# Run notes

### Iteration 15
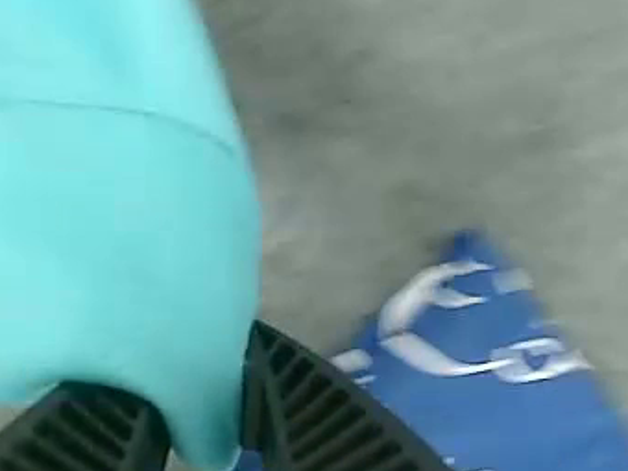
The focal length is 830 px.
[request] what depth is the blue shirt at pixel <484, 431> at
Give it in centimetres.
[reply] About 32.3 centimetres
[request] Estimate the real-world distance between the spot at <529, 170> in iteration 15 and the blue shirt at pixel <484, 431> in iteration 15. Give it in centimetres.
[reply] About 10.3 centimetres

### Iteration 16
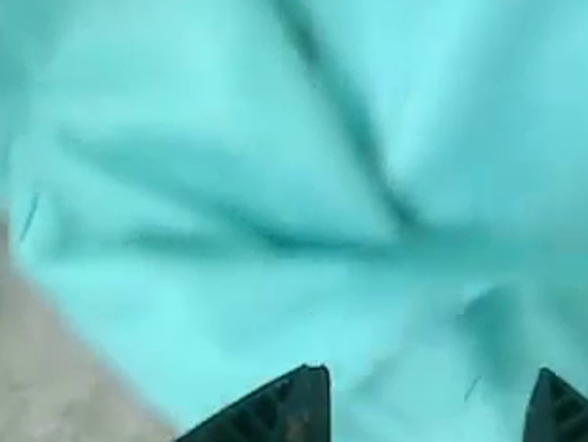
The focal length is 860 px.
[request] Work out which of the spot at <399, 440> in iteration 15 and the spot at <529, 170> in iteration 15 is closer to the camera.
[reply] The spot at <399, 440> in iteration 15
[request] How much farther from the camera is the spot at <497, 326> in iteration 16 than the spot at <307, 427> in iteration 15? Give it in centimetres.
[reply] 6.0 centimetres

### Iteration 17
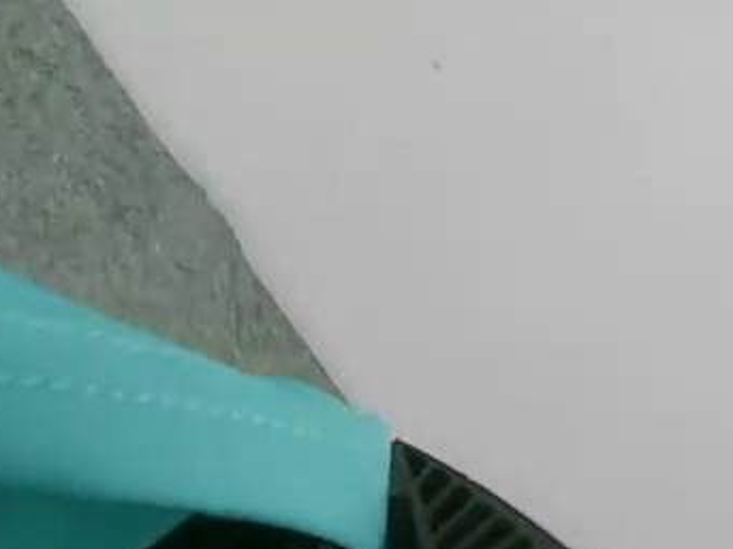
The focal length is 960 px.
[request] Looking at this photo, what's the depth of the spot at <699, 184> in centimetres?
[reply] About 36.9 centimetres
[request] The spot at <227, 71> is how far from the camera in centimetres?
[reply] About 42.1 centimetres
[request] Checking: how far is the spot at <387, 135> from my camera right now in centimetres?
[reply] About 40.7 centimetres
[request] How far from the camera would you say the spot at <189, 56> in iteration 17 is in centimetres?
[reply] About 42.3 centimetres
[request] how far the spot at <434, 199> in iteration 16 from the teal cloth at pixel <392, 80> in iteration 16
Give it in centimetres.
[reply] About 2.4 centimetres

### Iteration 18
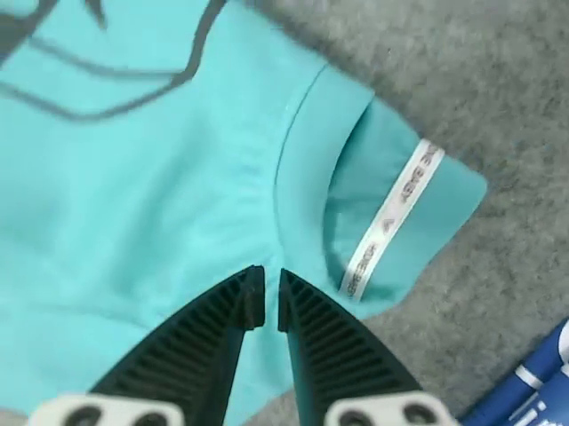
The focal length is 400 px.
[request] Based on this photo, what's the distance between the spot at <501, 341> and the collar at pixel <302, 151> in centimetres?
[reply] About 13.8 centimetres
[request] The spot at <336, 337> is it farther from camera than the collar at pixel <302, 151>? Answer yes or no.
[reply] No
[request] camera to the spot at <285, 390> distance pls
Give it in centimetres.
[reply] About 18.5 centimetres
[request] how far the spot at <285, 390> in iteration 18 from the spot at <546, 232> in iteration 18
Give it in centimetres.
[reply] About 13.7 centimetres
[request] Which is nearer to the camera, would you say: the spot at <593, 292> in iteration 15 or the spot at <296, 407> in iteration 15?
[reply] The spot at <296, 407> in iteration 15
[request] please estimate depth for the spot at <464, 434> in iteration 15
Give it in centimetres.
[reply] About 32.1 centimetres
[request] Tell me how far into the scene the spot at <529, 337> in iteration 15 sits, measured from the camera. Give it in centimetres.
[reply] About 32.3 centimetres
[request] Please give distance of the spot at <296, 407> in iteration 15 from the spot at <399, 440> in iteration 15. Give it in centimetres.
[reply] About 1.6 centimetres
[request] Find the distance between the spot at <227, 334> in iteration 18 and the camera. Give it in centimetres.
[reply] About 9.9 centimetres
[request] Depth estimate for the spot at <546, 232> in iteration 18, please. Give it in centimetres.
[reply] About 17.9 centimetres
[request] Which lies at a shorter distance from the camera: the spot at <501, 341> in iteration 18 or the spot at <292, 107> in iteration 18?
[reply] The spot at <292, 107> in iteration 18
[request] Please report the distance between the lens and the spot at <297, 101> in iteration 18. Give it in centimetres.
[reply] About 15.2 centimetres
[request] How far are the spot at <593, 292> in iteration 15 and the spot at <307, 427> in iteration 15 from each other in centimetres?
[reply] About 27.4 centimetres
